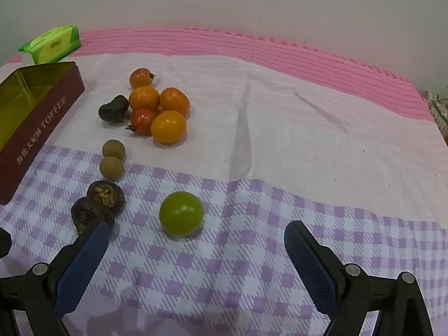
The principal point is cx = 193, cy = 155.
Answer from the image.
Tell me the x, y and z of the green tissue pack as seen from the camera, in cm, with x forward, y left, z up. (39.0, 31.7, 25.0)
